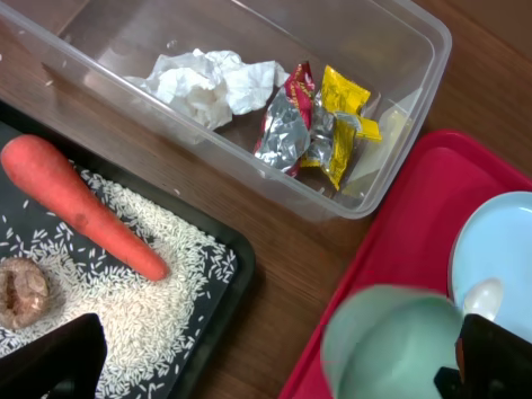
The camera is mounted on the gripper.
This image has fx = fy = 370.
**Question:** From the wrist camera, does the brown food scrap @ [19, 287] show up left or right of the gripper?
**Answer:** Left.

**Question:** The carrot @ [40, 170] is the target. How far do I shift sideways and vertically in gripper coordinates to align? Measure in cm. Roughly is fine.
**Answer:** 18 centimetres to the left and 2 centimetres down.

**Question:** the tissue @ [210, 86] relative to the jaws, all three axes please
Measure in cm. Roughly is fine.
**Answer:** 6 centimetres to the left, 3 centimetres up and 23 centimetres forward.

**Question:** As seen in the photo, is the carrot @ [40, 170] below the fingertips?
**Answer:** No.

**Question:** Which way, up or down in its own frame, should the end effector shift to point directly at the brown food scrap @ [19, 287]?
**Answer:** Down.

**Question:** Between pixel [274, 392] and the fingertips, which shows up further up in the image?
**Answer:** The fingertips.

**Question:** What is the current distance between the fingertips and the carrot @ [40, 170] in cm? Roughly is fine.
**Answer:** Roughly 25 centimetres.

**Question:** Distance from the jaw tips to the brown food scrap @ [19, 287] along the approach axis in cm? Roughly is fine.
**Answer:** Roughly 13 centimetres.

